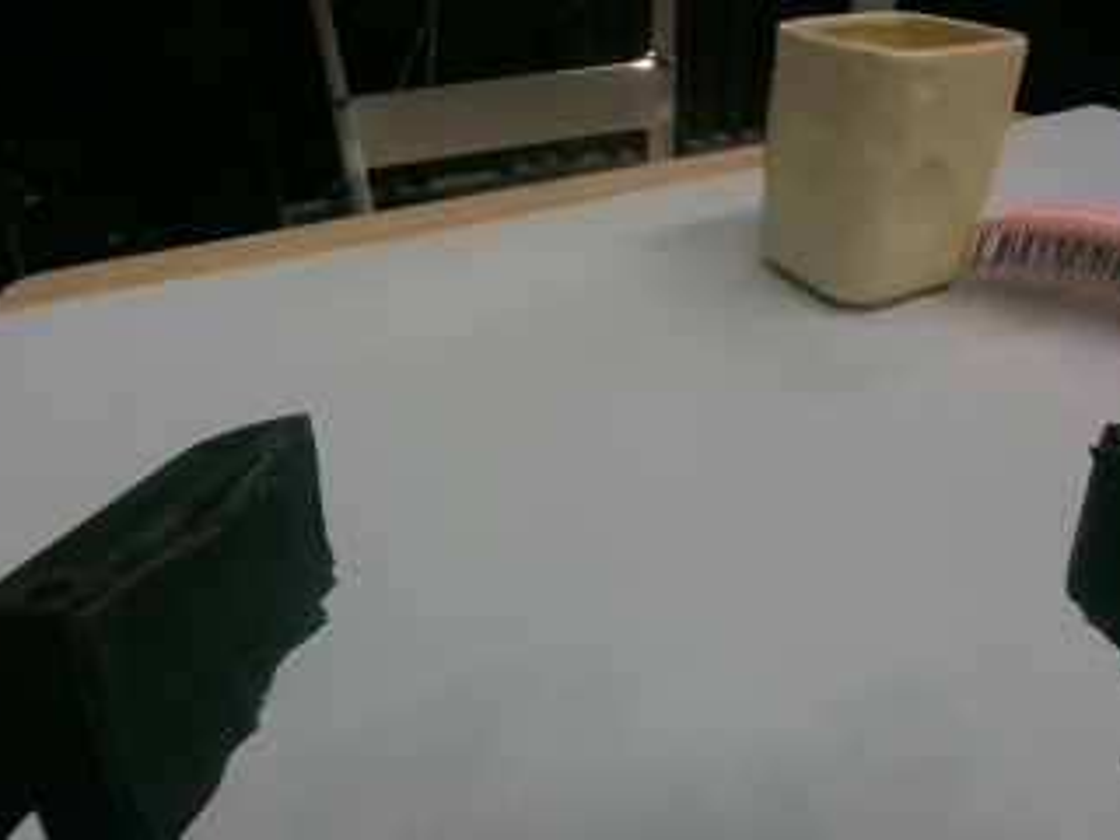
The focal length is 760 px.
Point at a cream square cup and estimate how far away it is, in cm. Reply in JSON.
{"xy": [897, 78], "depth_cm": 28.7}
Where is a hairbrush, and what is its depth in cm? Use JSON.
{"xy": [1097, 246], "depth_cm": 33.3}
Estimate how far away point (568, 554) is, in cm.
22.9
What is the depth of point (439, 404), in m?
0.292
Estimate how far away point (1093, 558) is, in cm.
8.3
